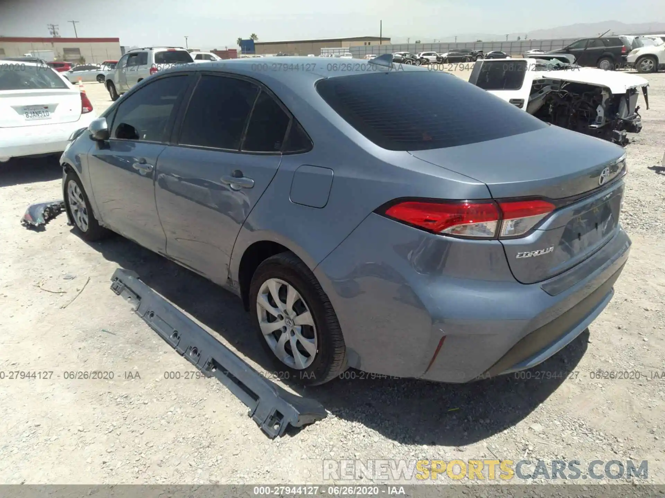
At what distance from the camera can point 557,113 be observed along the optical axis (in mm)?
8914

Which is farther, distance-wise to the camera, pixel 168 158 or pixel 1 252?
pixel 1 252

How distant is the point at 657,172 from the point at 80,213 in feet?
23.9

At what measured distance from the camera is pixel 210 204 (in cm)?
287

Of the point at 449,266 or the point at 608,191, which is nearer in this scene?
the point at 449,266

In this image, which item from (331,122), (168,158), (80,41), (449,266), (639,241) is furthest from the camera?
(80,41)

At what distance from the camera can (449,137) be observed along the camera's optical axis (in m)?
2.34

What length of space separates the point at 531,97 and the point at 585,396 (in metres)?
7.48

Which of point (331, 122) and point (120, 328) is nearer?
point (331, 122)

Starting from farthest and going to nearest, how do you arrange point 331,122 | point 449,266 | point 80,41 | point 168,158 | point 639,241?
point 80,41 → point 639,241 → point 168,158 → point 331,122 → point 449,266

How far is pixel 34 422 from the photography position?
2525mm

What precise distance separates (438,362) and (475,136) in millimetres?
1140

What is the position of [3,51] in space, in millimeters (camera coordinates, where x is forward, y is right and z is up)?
(49094, -33695, 20295)

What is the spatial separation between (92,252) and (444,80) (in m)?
3.53

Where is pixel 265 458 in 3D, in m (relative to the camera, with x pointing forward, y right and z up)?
(2.28, -0.32, -0.99)

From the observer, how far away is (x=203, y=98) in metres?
3.11

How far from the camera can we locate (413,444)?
2359 millimetres

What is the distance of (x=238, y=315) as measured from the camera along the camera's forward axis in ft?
11.5

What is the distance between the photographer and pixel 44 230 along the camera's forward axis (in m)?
5.10

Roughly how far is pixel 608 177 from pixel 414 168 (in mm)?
1035

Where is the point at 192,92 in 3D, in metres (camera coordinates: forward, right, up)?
(3.20, -0.94, 1.04)

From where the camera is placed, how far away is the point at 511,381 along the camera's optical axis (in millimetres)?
2771

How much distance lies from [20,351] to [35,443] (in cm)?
93
